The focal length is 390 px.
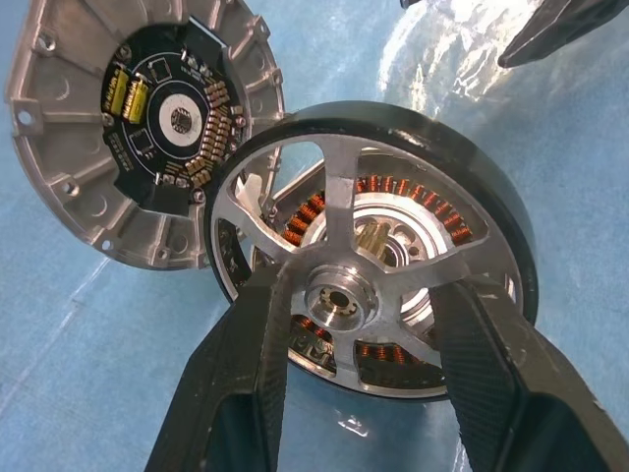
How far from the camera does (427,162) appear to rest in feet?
0.26

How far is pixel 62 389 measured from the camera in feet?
0.58

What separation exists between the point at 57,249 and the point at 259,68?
153 millimetres

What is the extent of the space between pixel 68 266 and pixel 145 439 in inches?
3.83

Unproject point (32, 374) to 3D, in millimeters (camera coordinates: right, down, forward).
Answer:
(-135, 64, 180)

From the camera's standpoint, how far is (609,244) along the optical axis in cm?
17.6

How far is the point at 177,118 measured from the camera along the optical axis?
0.12 meters

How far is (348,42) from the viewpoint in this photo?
233 mm

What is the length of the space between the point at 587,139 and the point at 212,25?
19.1 centimetres

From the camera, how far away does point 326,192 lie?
0.304 feet

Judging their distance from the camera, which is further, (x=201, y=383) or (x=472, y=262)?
(x=472, y=262)

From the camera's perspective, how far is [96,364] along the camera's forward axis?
0.584 ft

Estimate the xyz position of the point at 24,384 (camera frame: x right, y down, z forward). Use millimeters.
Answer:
(-138, 69, 179)

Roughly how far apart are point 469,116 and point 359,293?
15.5 centimetres

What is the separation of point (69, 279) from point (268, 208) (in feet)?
0.43

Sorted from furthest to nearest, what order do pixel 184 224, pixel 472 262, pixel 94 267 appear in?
pixel 94 267 → pixel 184 224 → pixel 472 262

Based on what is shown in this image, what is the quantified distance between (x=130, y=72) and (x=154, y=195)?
0.110ft

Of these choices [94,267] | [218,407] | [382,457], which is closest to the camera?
[218,407]

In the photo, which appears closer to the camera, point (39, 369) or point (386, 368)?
point (386, 368)

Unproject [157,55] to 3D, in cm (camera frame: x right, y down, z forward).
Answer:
(-4.4, -5.1, 10.6)

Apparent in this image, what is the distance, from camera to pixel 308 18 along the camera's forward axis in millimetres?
246

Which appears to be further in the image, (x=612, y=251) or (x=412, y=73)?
(x=412, y=73)

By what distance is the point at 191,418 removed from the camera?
0.195 feet
